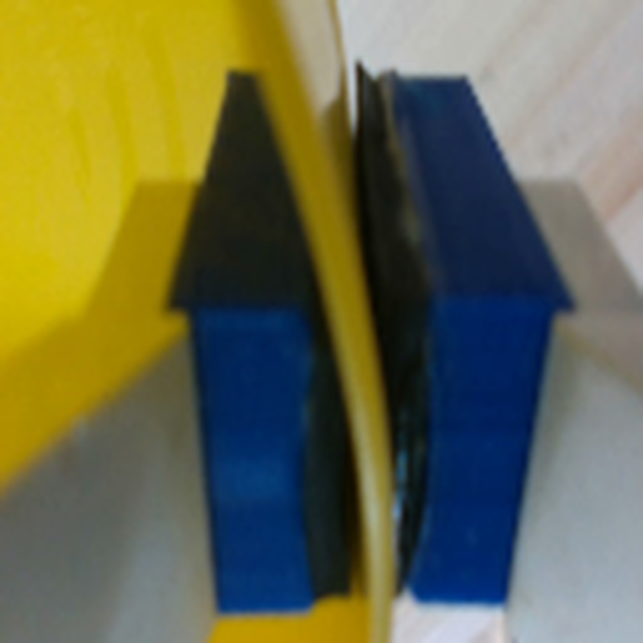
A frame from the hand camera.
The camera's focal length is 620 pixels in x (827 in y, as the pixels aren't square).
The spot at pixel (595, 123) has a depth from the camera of 28.3 cm.
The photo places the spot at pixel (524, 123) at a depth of 28.2 cm.
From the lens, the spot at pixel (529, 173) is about 29.5 cm away.
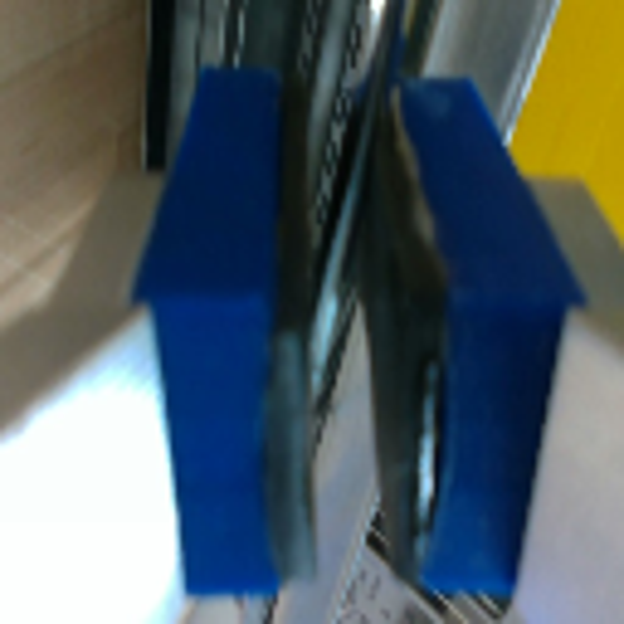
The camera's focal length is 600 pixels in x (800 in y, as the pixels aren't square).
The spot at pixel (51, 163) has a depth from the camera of 20.9 cm.
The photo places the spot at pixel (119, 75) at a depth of 22.3 cm.
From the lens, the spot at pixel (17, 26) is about 18.1 cm away.
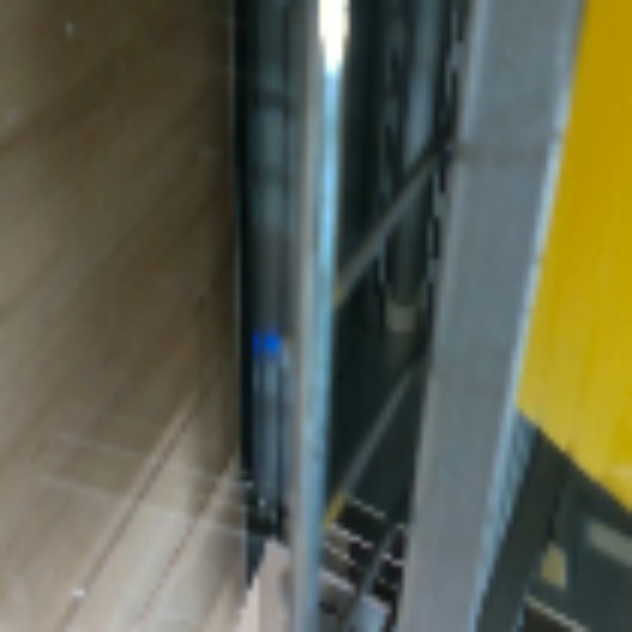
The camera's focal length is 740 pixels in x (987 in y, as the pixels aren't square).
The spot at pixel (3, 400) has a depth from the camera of 16.9 cm.
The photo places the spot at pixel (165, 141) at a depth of 21.2 cm.
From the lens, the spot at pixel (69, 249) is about 18.3 cm away.
